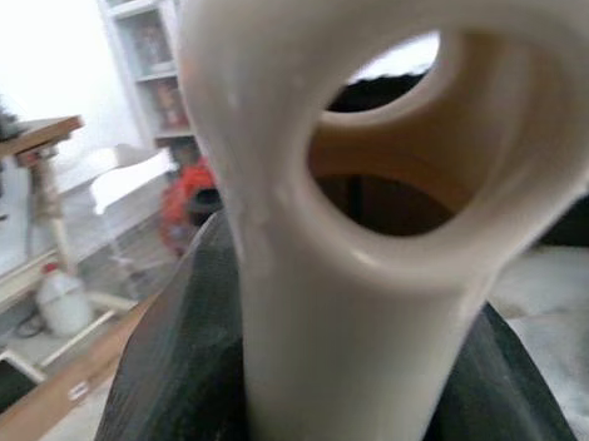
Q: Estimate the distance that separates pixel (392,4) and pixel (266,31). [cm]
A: 1.3 centimeters
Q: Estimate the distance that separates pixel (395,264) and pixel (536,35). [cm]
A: 2.9 centimeters
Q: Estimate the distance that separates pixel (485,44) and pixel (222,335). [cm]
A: 4.7 centimeters
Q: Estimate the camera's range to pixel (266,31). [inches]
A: 1.9 inches
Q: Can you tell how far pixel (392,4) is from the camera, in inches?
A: 1.9 inches
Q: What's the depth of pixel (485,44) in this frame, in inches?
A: 2.4 inches
